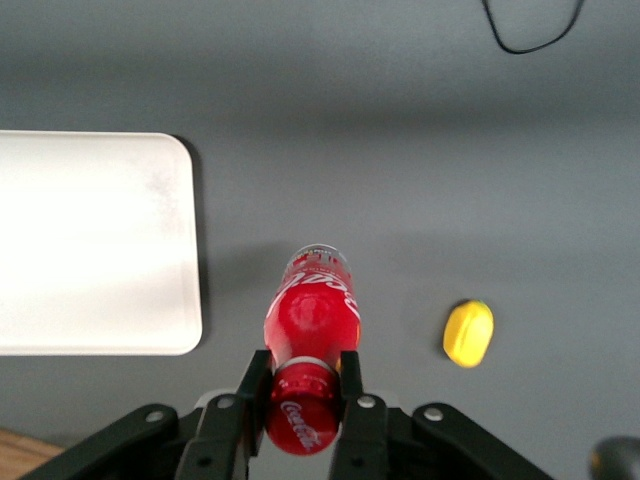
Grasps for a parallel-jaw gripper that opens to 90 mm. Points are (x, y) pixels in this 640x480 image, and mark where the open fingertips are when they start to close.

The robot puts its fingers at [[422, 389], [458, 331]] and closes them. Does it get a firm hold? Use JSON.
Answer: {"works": false, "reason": "finger_hits_object"}

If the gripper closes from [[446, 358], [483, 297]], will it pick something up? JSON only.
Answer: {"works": true}

